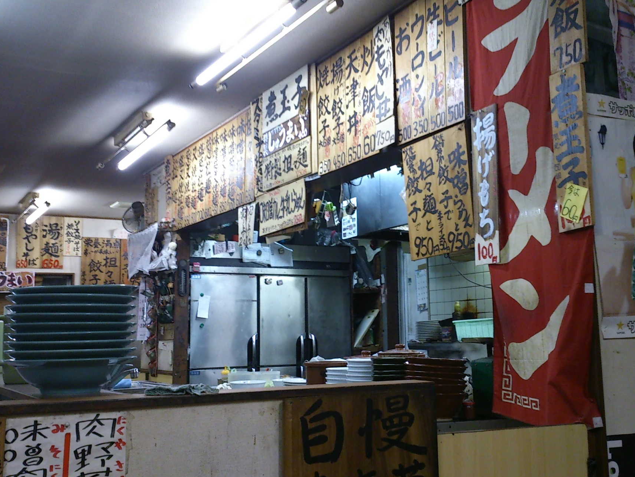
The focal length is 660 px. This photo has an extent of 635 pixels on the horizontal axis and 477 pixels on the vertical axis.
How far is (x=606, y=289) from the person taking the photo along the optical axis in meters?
2.84

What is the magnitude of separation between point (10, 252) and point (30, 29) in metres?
6.96

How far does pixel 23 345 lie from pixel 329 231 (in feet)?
20.5

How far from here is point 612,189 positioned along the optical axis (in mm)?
2905

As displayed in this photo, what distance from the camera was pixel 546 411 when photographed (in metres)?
2.86

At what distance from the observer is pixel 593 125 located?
289 cm

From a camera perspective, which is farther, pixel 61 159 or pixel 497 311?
pixel 61 159

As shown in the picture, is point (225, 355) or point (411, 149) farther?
point (225, 355)

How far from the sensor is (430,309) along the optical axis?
6.80 m

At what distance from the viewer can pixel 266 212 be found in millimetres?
5518

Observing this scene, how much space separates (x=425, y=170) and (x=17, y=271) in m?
8.46

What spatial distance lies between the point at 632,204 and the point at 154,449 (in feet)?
7.55

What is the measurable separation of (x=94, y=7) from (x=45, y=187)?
539cm

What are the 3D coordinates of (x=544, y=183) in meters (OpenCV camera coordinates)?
(1.05, -0.25, 3.04)

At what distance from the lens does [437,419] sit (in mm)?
2841

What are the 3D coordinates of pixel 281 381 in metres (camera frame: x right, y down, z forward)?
(-0.27, 1.07, 5.01)

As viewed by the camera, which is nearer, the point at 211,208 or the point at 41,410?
the point at 41,410

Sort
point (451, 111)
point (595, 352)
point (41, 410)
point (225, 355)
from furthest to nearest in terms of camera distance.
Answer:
point (225, 355), point (451, 111), point (595, 352), point (41, 410)

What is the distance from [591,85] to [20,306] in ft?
8.04

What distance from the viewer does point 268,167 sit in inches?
217

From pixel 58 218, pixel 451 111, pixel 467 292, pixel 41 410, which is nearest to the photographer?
pixel 41 410

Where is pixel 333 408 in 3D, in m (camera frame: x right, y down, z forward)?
(0.05, 0.51, 2.02)

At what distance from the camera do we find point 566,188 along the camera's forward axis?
290 cm
